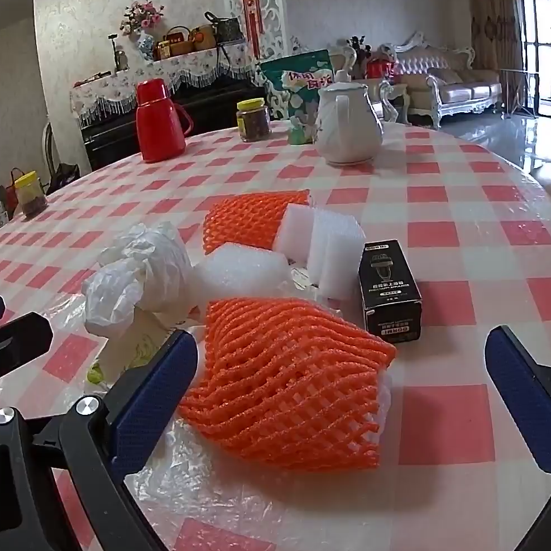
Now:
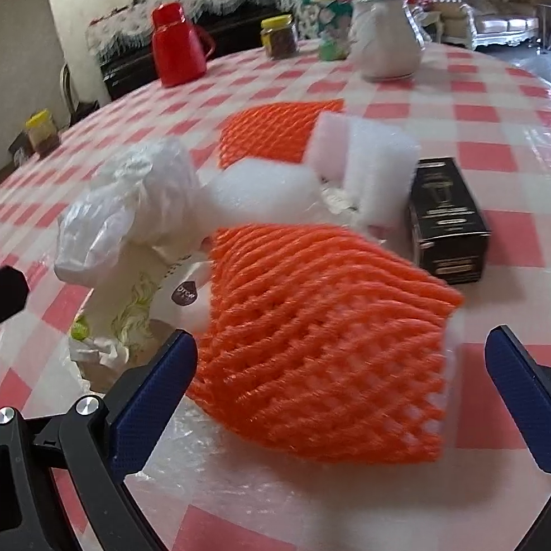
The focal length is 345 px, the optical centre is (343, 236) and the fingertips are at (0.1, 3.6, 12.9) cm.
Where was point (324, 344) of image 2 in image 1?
[290, 378]
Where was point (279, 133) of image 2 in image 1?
[254, 221]
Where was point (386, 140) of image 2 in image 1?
[339, 231]
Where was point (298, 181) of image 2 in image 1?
[270, 264]
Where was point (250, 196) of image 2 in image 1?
[233, 276]
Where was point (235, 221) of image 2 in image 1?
[222, 295]
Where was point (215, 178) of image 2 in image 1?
[204, 260]
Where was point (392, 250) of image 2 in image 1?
[341, 316]
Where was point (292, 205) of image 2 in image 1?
[266, 283]
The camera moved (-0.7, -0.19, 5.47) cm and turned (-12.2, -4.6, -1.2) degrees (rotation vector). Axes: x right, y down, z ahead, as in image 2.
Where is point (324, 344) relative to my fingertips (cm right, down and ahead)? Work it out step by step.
Same point in image 1: (290, 378)
Lens distortion: too large to triangulate
Depth by eye ≈ 10.8 cm
Right of the camera = (x - centre x) · depth / focal length = (324 - 343) · 10.8 / 345 = -0.6 cm
Down from the camera = (y - centre y) · depth / focal length = (344 - 236) · 10.8 / 345 = 3.4 cm
From the fingertips = (right, down, depth) - fingertips = (-0.6, 3.4, 10.8) - (0.1, 3.6, 12.9) = (-0.7, -0.2, -2.1) cm
Between the fingers? yes
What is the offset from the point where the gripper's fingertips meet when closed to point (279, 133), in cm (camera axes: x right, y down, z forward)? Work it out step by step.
Same point in image 1: (254, 221)
Lens distortion: too large to triangulate
Depth by eye ≈ 26.9 cm
Right of the camera ≈ -5.2 cm
Down from the camera ≈ -8.4 cm
From the fingertips = (right, down, depth) - fingertips = (-5.2, -8.4, 26.9) - (0.1, 3.6, 12.9) = (-5.3, -12.0, 14.0) cm
Between the fingers? no
